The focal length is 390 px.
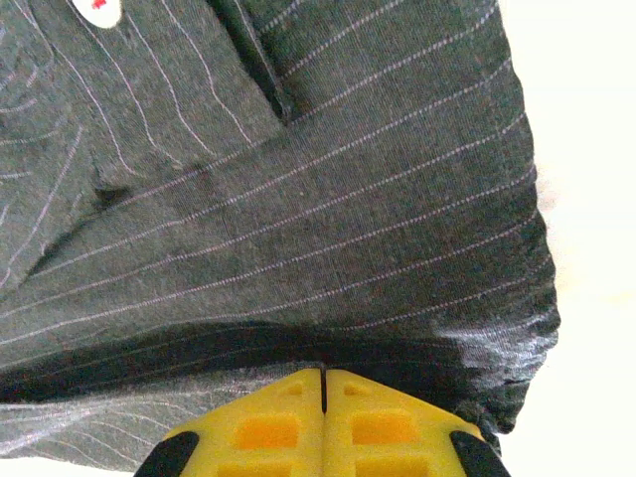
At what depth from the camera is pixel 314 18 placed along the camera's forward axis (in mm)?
80

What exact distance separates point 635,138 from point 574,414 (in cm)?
9.1

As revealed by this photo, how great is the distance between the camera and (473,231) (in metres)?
0.090

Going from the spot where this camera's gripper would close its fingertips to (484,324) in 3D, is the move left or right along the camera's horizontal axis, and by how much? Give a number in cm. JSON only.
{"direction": "right", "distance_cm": 4.0}

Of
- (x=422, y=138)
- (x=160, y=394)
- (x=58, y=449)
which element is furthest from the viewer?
(x=58, y=449)

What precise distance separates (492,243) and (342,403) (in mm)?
50

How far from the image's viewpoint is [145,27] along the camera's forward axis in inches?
3.56

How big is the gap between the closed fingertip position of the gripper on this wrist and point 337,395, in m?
0.017

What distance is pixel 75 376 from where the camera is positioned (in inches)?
5.87

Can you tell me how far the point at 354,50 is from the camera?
3.16 inches

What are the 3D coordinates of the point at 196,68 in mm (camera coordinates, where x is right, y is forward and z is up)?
(-28, 91, 41)

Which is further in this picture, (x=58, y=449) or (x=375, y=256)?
(x=58, y=449)

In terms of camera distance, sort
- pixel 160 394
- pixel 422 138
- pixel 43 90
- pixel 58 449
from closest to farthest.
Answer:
1. pixel 422 138
2. pixel 43 90
3. pixel 160 394
4. pixel 58 449

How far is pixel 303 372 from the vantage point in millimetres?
88

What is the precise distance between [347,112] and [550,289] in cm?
6.4

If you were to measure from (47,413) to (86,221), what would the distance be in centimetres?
9.7

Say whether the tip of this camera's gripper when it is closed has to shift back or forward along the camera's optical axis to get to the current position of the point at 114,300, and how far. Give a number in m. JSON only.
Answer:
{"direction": "forward", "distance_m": 0.035}

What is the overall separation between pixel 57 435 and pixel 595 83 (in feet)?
0.798

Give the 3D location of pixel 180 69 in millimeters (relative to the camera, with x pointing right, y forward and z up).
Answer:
(-33, 92, 41)

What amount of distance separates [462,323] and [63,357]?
0.472ft

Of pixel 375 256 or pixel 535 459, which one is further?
pixel 535 459

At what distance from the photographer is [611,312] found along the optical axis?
108 millimetres

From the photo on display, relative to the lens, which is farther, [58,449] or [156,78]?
[58,449]

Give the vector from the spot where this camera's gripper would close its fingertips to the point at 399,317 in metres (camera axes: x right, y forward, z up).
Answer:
(0.021, 0.008, 0.016)

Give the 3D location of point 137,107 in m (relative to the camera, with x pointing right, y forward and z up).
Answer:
(-0.046, 0.100, 0.035)

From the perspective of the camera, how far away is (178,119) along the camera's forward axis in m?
0.098

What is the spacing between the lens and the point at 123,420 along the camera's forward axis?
155 mm
